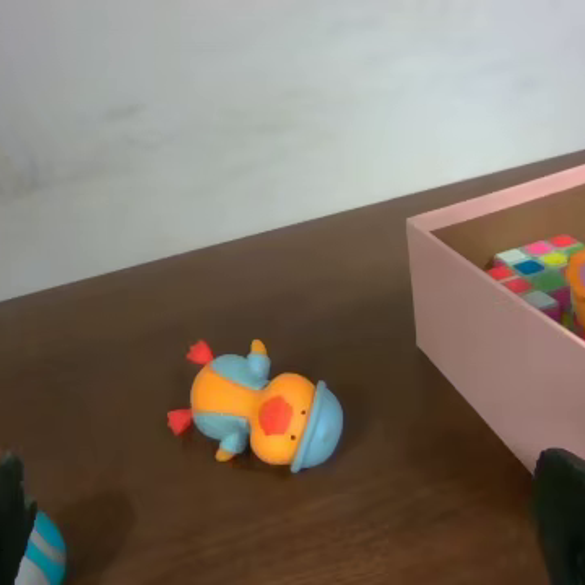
How far apart sideways are the gripper tips and the yellow toy at pixel x=278, y=413, and in what direction?
Seen from the wrist camera, the yellow toy at pixel x=278, y=413 is offset from the fingertips by 0.4 cm to the left.
Moving forward 10 cm along where it's aimed, does the hand stay short of the yellow toy at pixel x=278, y=413? True or false?
True
